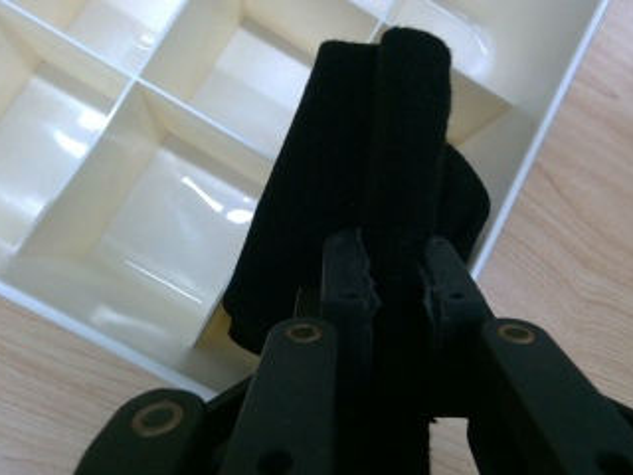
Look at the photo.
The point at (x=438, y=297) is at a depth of 0.077 m.
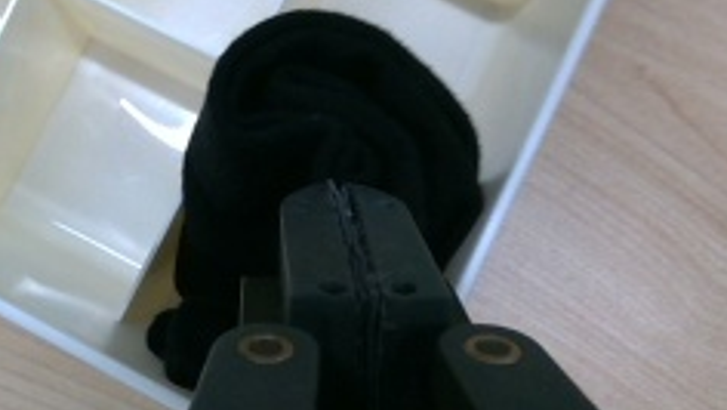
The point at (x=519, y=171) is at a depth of 0.127 m.
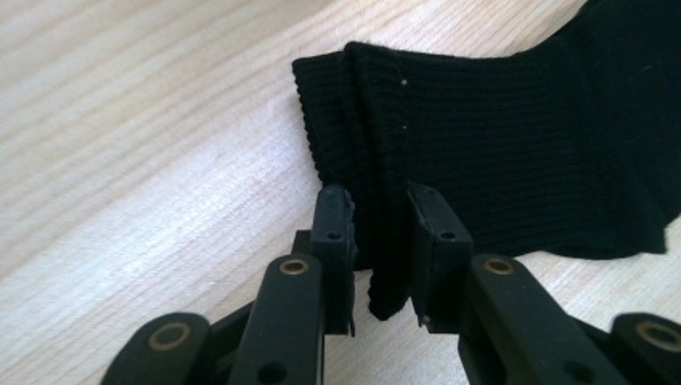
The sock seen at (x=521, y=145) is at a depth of 0.126 m.
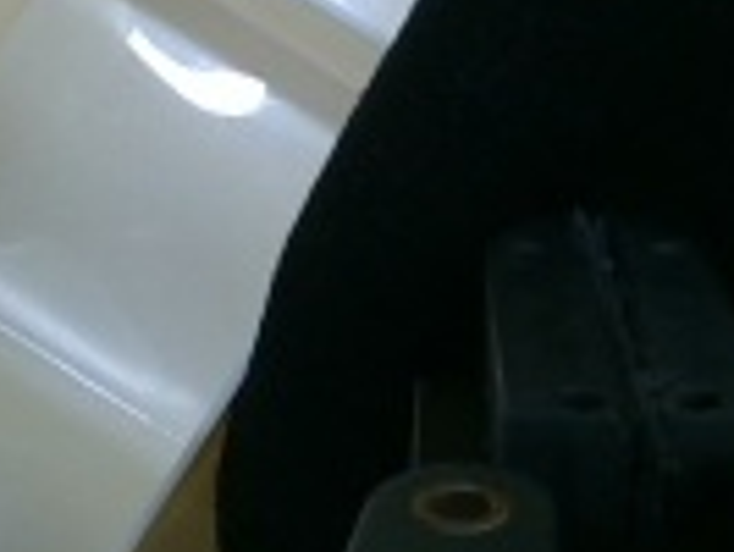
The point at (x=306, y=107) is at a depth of 0.176 m.
